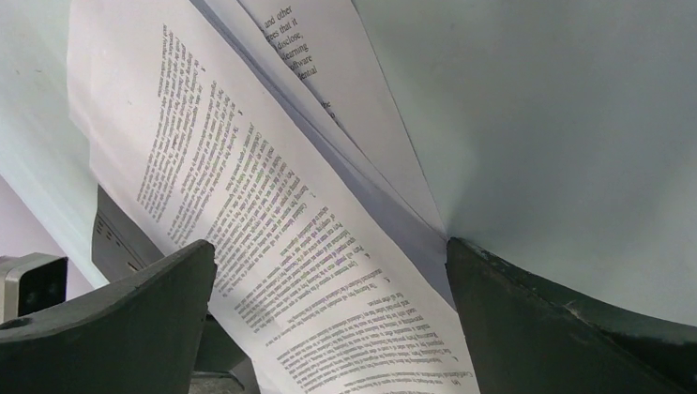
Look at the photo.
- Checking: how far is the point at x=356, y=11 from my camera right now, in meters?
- It's 0.121 m away.
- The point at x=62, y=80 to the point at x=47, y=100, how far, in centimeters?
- Roughly 6.6 cm.
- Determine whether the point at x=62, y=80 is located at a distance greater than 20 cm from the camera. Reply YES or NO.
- YES
